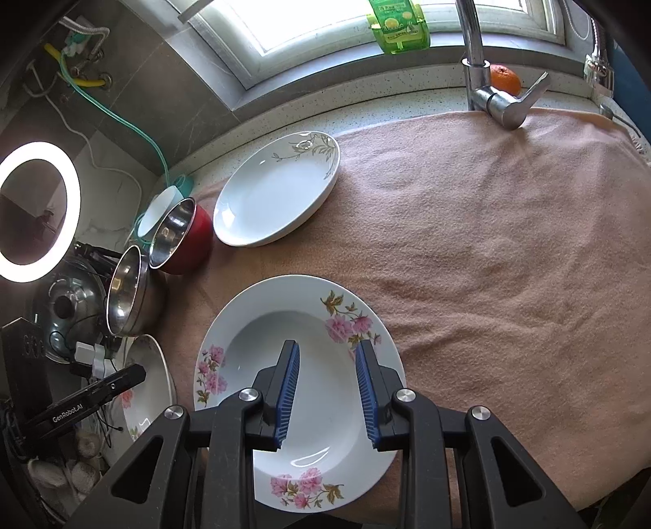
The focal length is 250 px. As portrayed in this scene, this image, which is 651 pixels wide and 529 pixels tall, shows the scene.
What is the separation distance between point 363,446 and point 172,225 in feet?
1.227

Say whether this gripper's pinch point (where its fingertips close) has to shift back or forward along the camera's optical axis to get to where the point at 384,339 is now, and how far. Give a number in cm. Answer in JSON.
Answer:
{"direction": "forward", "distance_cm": 3.5}

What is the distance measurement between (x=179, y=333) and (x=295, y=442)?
22.0 cm

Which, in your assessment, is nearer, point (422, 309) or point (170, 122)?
point (422, 309)

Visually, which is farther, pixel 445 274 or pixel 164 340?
pixel 164 340

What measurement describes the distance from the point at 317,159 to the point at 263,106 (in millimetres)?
260

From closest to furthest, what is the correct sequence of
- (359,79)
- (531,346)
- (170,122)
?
(531,346) < (359,79) < (170,122)

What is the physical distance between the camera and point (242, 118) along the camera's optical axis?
1.429 feet

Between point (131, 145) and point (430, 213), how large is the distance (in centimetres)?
74.8

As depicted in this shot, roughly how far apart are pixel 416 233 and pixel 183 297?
308 millimetres

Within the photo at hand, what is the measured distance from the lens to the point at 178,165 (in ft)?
1.774

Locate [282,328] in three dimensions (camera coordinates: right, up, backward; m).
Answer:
(-0.038, -0.039, -0.215)

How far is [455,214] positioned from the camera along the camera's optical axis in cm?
19.5

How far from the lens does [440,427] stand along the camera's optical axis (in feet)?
0.200

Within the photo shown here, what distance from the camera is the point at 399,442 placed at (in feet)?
0.211

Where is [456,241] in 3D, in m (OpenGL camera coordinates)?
(0.108, 0.034, -0.188)

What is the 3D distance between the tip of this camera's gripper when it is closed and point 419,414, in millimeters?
68

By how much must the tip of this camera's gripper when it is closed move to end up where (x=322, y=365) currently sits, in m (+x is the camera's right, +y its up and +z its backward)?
(-0.005, -0.028, -0.061)

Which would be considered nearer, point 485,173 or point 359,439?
point 359,439

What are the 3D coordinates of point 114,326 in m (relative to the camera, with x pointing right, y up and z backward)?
(-0.340, -0.069, -0.293)

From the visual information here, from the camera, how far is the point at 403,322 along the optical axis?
18.3cm

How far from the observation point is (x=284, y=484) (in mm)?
153

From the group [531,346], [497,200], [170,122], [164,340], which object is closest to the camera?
[531,346]

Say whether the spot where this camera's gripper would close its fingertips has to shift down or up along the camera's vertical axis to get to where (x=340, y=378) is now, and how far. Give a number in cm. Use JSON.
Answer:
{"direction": "down", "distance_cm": 3.5}

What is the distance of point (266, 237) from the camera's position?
23.6cm

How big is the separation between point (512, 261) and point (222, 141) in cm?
59.3

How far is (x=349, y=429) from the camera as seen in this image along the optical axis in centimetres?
16.4
